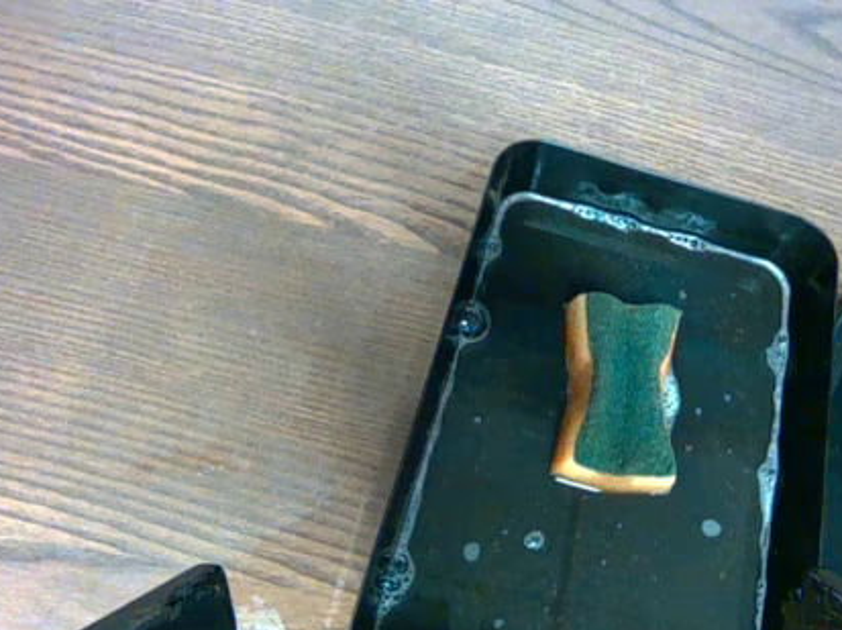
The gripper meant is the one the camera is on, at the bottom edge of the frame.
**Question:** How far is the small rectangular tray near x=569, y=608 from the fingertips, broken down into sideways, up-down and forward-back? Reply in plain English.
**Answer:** The displacement from the fingertips to the small rectangular tray near x=569, y=608 in the end-effector frame is 0.026 m right, 0.155 m down and 0.148 m forward.

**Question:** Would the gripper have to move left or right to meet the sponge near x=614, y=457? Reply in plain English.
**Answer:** To center on the sponge near x=614, y=457, the arm must translate right.

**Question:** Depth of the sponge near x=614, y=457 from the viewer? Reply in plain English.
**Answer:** Seen from the camera, the sponge near x=614, y=457 lies at a depth of 0.297 m.

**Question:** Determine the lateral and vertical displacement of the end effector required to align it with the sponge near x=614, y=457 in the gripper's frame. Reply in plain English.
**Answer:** Aligning the claw with the sponge near x=614, y=457 in the gripper frame takes 0.046 m right and 0.094 m down.

